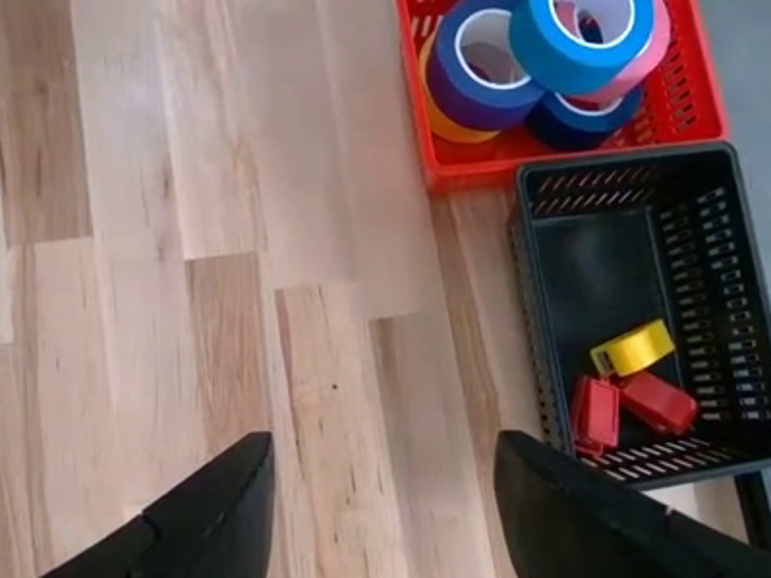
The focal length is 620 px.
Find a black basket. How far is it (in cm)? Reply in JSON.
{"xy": [634, 244], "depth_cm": 34.3}
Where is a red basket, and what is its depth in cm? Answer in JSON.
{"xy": [681, 116], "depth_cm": 32.1}
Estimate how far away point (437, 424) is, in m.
0.325
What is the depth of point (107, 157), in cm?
32.8
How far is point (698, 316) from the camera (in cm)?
32.4
